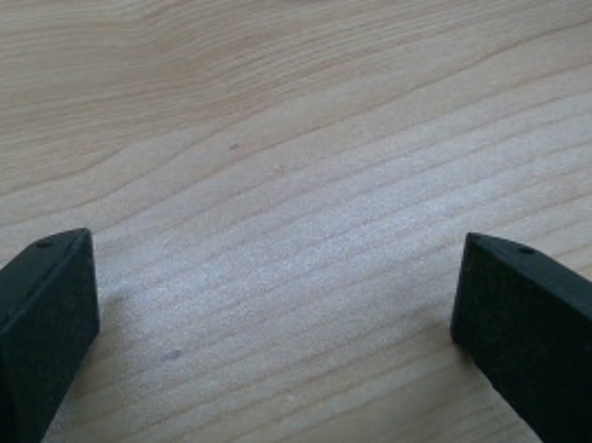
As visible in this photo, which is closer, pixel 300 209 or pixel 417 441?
pixel 417 441

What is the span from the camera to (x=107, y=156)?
0.400 ft

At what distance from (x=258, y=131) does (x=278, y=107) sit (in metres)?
0.010

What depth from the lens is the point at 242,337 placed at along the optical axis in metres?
0.104

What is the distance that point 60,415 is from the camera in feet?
0.299

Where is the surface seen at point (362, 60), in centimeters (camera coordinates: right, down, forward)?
(1.9, -4.8, 14.9)

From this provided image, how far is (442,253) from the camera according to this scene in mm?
120

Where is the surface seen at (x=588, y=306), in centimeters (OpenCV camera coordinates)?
(3.9, 1.1, 7.0)

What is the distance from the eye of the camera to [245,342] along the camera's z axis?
10.4cm

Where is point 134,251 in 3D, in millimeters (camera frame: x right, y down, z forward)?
(-38, 7, 110)

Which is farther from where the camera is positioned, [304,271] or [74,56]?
[74,56]

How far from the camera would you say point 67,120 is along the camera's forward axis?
12.6 centimetres

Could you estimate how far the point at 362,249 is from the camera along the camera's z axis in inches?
4.66

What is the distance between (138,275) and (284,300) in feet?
0.112

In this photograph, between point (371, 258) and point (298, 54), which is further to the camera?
point (298, 54)

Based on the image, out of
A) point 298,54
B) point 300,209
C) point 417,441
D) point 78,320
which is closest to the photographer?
point 78,320

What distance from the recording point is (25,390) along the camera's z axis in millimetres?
57

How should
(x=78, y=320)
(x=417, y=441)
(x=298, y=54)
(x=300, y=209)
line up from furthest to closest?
(x=298, y=54), (x=300, y=209), (x=417, y=441), (x=78, y=320)

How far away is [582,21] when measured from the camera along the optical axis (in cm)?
16.8

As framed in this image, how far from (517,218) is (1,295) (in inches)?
4.59

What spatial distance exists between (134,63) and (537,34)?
12.6 centimetres

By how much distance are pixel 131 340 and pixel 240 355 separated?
2.4 centimetres

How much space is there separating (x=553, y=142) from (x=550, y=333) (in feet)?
0.276
